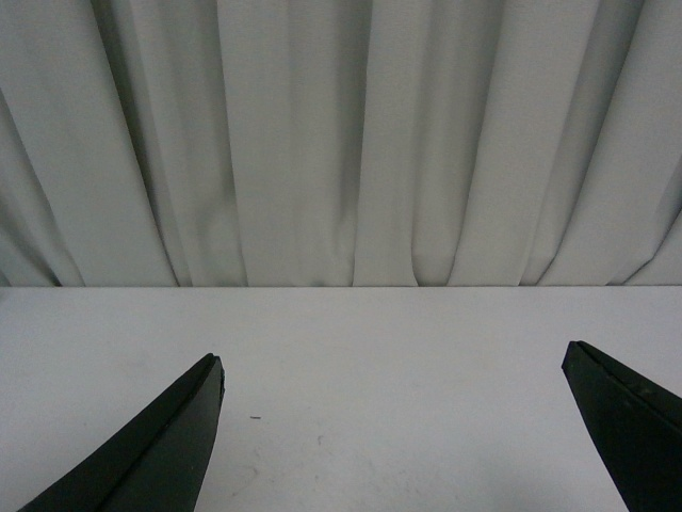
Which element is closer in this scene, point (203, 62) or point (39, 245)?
point (203, 62)

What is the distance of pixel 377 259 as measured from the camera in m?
0.551

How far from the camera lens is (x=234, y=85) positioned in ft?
1.354

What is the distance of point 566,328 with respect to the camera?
1.705 feet

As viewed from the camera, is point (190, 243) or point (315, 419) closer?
point (315, 419)

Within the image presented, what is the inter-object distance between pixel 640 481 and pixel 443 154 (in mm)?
432

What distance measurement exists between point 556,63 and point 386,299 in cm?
32.7

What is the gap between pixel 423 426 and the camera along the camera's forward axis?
1.303 ft

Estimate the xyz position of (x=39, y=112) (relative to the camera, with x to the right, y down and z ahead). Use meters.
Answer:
(-0.312, -0.154, 0.435)

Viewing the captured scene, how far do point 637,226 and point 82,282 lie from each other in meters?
0.729

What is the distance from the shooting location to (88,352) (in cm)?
48.3

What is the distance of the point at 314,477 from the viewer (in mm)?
353

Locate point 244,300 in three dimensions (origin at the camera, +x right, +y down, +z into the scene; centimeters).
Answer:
(-12.9, 5.2, 56.7)

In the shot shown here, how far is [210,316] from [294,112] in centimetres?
27.2

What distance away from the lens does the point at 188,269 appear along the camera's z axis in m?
0.575

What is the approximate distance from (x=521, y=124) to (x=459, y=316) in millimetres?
239

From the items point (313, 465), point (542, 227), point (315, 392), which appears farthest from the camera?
point (542, 227)

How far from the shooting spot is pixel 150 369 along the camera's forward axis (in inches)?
18.13

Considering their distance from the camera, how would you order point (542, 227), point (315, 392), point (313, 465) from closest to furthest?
point (313, 465) → point (315, 392) → point (542, 227)

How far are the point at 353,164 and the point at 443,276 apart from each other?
0.208 metres

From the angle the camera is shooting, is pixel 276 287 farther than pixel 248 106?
Yes

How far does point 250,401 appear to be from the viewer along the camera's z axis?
1.385ft

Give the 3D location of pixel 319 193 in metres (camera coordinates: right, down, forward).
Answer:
(-0.026, -0.078, 0.494)
